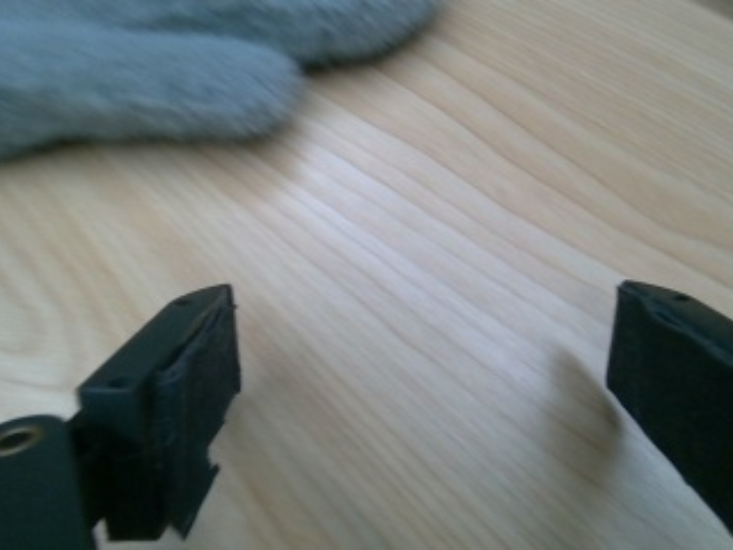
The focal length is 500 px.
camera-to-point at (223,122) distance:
12.7 cm.
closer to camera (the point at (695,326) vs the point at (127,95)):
The point at (695,326).
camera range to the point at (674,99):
14.6 cm.
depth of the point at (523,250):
12.1 cm.
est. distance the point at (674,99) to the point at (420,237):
9.3 cm.
